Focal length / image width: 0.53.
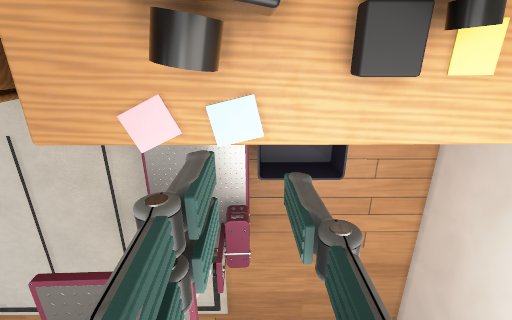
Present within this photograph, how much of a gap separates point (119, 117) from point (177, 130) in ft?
0.346

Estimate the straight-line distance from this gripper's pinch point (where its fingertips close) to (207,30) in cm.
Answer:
30.6

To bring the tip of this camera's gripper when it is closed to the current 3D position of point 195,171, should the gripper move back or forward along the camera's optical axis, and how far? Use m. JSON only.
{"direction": "back", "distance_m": 0.018}

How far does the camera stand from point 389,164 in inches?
66.27

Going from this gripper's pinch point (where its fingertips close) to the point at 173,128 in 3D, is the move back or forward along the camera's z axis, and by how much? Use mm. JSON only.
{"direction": "forward", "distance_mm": 382}

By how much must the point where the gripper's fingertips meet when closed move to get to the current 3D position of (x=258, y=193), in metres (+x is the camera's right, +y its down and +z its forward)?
(0.018, 0.189, 1.618)

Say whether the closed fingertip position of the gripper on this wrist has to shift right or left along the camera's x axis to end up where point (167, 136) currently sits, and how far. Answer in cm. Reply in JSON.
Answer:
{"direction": "left", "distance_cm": 16.3}

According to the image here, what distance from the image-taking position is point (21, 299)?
2.035 m

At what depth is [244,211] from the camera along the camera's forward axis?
4.723 feet

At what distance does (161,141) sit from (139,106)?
0.238 feet

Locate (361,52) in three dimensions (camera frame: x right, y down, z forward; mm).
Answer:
(163, -166, 431)

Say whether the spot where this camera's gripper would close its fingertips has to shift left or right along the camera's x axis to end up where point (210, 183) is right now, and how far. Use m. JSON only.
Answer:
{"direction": "left", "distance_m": 0.018}

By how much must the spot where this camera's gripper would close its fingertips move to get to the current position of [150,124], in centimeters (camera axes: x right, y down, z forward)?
(-19.1, -8.7, 37.9)

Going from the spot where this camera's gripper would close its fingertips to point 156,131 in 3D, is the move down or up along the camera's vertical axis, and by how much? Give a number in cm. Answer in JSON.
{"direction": "up", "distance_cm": 7.5}

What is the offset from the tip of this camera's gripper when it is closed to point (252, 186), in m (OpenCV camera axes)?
(-0.019, 0.143, 1.600)

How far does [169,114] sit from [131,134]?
8.4cm

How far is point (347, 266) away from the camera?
81mm

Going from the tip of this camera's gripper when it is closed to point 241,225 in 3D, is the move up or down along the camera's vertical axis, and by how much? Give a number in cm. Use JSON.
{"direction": "down", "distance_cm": 30.0}

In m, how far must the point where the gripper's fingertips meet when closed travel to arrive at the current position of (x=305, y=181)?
0.029

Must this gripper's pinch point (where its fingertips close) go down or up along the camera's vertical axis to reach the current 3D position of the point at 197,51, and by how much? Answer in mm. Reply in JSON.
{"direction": "up", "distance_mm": 165}
